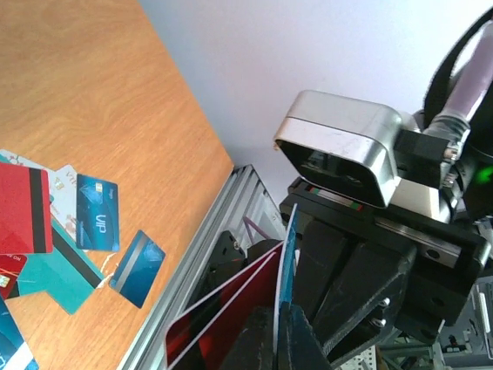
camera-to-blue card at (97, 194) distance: 39.5 centimetres
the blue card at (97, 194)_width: 4.8 centimetres
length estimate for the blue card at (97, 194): 8.3 centimetres
